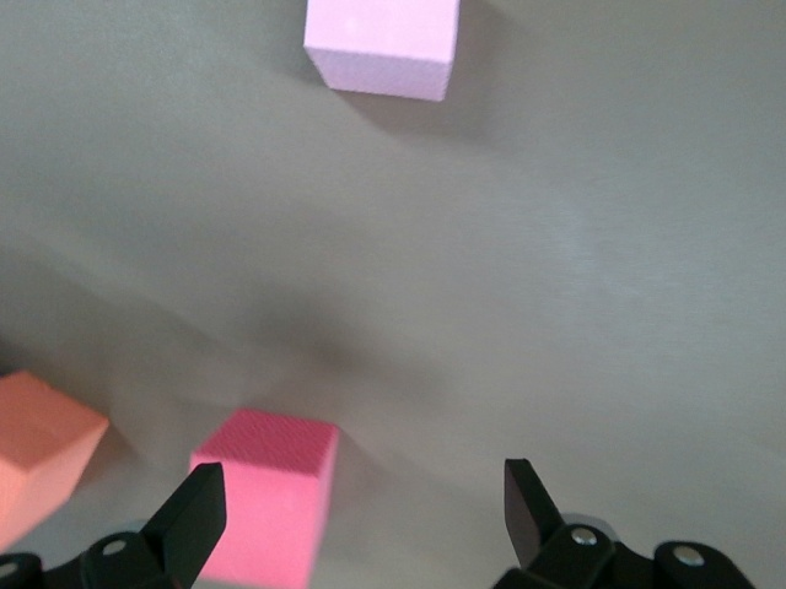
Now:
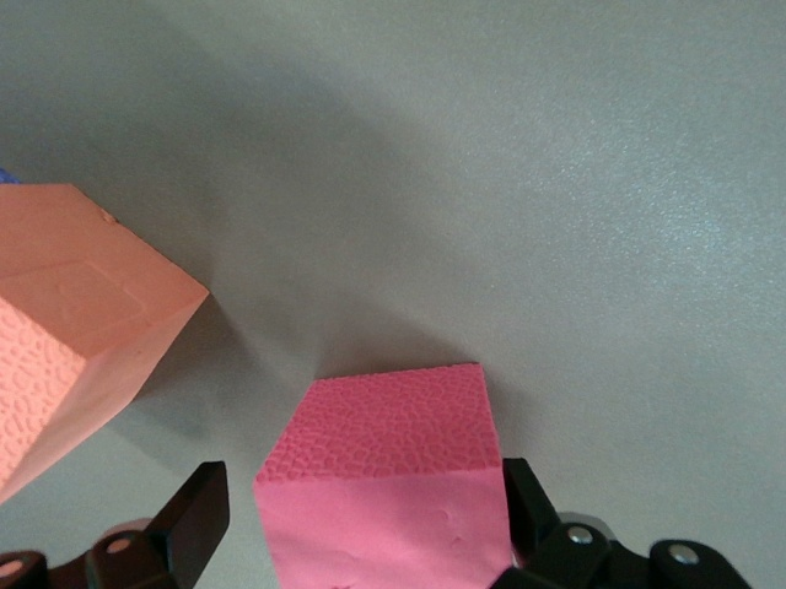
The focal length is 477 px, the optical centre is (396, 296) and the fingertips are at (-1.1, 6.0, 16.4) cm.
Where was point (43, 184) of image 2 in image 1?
[9, 376]
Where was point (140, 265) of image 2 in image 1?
[58, 412]
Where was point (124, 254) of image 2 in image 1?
[51, 408]
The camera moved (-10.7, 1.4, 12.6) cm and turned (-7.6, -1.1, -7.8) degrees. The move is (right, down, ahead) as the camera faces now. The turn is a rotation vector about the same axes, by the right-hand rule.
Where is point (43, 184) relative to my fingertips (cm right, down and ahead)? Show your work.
Same point in image 1: (9, 376)
Lens distortion: small
Corrected for the turn = (9, 376) rotated by (7.6, 1.1, 7.8) degrees = (23, 260)
Parallax in y = 260 - 184 = 76 px
Pixels from centre = 260 - 296 = -36 px
Depth = (focal length * move down - pixels from centre * move ahead) / parallax = (477 * 1.4 - (-36) * 12.6) / 76 = (667.8 - (-453.6)) / 76 = 1121.4 / 76 = 14.8 cm
Right of the camera = (x - centre x) * depth / focal length = (43 - 396) * 14.8 / 477 = -11.0 cm
Down from the camera = (y - centre y) * depth / focal length = (184 - 296) * 14.8 / 477 = -3.5 cm
From the fingertips = (right, down, depth) - fingertips = (-11.0, -3.5, 14.8) - (-1.1, 6.0, 16.4) = (-9.9, -9.5, -1.6) cm
Would the fingertips close on that exact spot? no
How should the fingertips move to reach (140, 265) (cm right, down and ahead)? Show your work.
Same point in image 1: (58, 412)
Lens distortion: too large to triangulate
Estimated depth ~ 14.5 cm
Right of the camera = (x - centre x) * depth / focal length = (140 - 396) * 14.5 / 477 = -7.8 cm
Down from the camera = (y - centre y) * depth / focal length = (265 - 296) * 14.5 / 477 = -0.9 cm
From the fingertips = (right, down, depth) - fingertips = (-7.8, -0.9, 14.5) - (-1.1, 6.0, 16.4) = (-6.7, -6.9, -1.9) cm
Would the fingertips close on that exact spot? no
